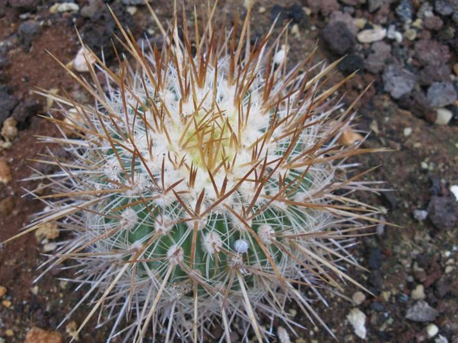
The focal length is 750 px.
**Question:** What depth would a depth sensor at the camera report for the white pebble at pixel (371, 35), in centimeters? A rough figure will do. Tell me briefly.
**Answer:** 35 centimeters.

